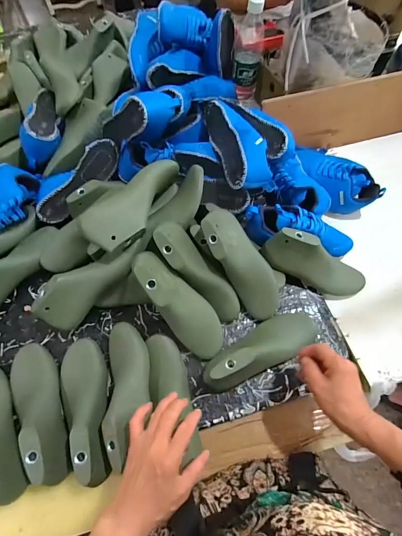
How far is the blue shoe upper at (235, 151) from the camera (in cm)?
58.1
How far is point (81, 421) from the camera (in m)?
0.432
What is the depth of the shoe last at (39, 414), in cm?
46.2
